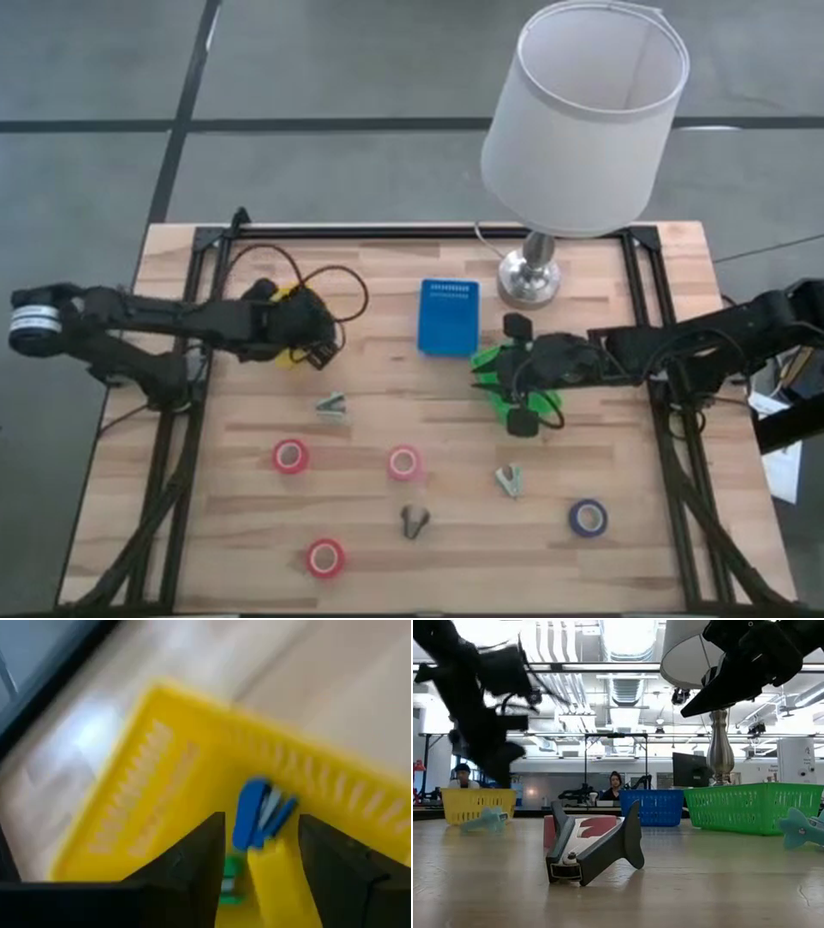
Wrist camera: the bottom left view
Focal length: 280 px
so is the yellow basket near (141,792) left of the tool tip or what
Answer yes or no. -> yes
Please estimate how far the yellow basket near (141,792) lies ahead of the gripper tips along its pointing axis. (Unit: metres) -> 0.056 metres
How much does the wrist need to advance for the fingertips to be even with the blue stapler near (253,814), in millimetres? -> 33 millimetres
